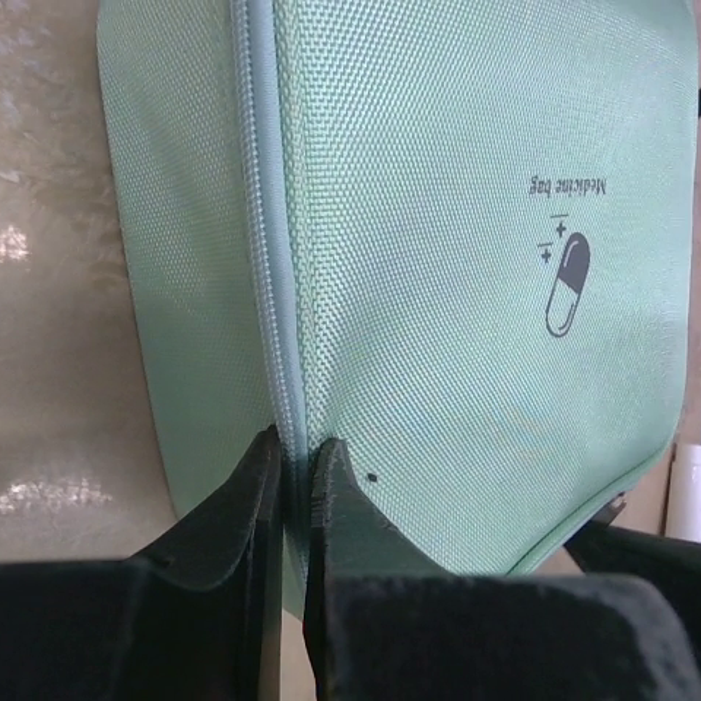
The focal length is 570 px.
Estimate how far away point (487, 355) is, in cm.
17.6
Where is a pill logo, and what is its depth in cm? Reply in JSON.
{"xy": [574, 263], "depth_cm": 20.5}
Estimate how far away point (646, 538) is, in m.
0.26
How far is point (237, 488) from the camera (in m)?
0.10
